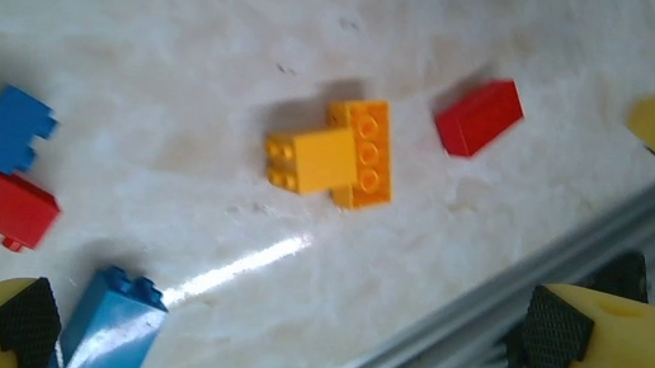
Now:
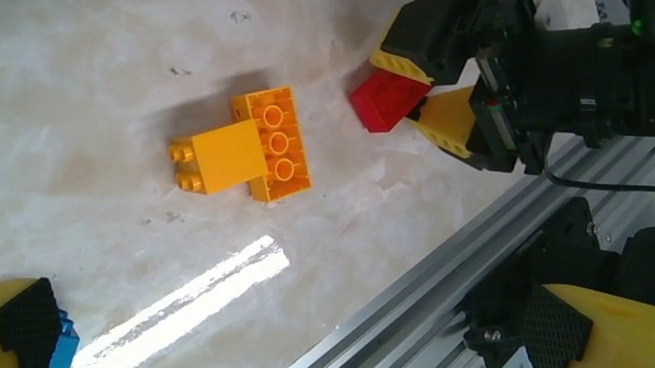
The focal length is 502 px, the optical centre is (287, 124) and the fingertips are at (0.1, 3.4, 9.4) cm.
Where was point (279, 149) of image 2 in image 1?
[368, 160]
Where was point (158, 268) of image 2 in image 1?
[236, 254]
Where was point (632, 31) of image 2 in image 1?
out of view
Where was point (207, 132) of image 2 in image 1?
[306, 134]
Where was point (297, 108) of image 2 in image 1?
[390, 123]
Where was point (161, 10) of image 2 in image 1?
[279, 8]
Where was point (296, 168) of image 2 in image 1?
[380, 180]
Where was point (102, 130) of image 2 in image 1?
[208, 115]
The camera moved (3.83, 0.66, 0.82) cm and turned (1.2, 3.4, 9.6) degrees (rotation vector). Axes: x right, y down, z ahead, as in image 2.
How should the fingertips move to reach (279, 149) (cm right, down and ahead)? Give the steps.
Match in image 1: (368, 160)
Lens distortion: small
With the camera's turn undone = (368, 160) rotated by (-1.2, -3.4, -9.6) degrees = (344, 159)
Disparity in x = 344 − 279 = 65 px
Pixels from centre = 344 − 287 = 57 px
Depth = (focal length × move right − pixels from centre × move ahead) ÷ disparity = (502 × 3.83 − 57 × 0.82) ÷ 65 = (1922.66 − 46.74) ÷ 65 = 1875.92 ÷ 65 = 28.9 cm
Right of the camera = (x − centre x) × depth ÷ focal length = (279 − 287) × 28.9 ÷ 502 = -0.5 cm
Down from the camera = (y − centre y) × depth ÷ focal length = (149 − 124) × 28.9 ÷ 502 = 1.4 cm
Offset = (right, down, depth) − fingertips = (-0.5, 1.4, 28.9) − (0.1, 3.4, 9.4) = (-0.6, -2.0, 19.5) cm
Between the fingers? no
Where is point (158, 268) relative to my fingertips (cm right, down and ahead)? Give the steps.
Match in image 1: (236, 254)
Lens distortion: small
With the camera's turn undone = (236, 254) rotated by (-1.2, -3.4, -9.6) degrees = (229, 275)
Disparity in x = 229 − 158 = 71 px
Pixels from centre = 229 − 287 = -58 px
Depth = (focal length × move right − pixels from centre × move ahead) ÷ disparity = (502 × 3.83 − (-58) × 0.82) ÷ 71 = (1922.66 − (-47.56)) ÷ 71 = 1970.22 ÷ 71 = 27.7 cm
Right of the camera = (x − centre x) × depth ÷ focal length = (158 − 287) × 27.7 ÷ 502 = -7.1 cm
Down from the camera = (y − centre y) × depth ÷ focal length = (268 − 124) × 27.7 ÷ 502 = 7.9 cm
Offset = (right, down, depth) − fingertips = (-7.1, 7.9, 27.7) − (0.1, 3.4, 9.4) = (-7.2, 4.5, 18.3) cm
Between the fingers? no
